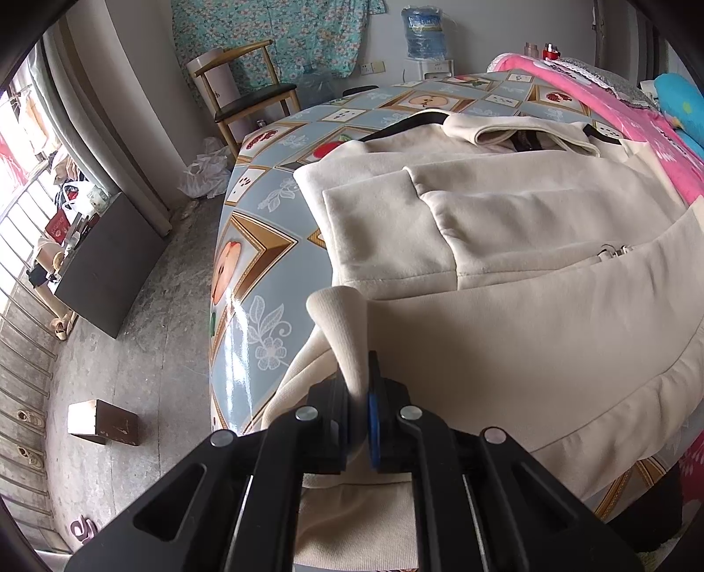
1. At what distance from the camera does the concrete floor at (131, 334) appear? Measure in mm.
903
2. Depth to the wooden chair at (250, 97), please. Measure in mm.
1028
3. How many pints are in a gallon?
There are eight pints in a gallon.
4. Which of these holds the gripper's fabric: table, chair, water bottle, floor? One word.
Table
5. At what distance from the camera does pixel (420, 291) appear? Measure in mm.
142
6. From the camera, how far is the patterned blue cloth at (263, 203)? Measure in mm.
266
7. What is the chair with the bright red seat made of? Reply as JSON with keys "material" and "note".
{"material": "wood, at least the frame", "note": "The chair's seat is black, not bright red."}
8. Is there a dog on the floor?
No, no dog visible.
